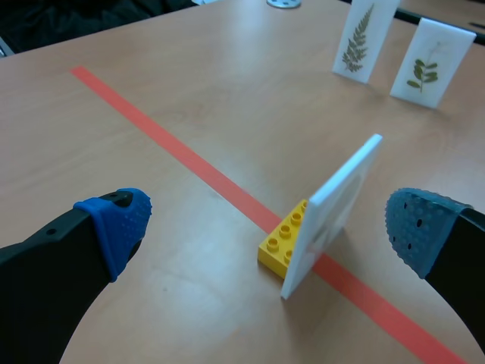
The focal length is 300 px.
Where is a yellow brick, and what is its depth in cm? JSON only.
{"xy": [275, 250], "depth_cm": 22.0}
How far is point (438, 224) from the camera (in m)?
0.085
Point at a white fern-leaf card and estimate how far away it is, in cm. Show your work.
Position in the image: (369, 19)
Opposite edges: (344, 27), (383, 42)
Size in the image = sqrt((383 - 344)^2 + (42 - 27)^2) = 42 px
Physical size: about 5.5 cm
Depth = focal length * physical size / size in the image = 300 * 5.5 / 42 = 39.3 cm
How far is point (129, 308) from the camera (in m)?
0.206
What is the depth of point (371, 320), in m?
0.209
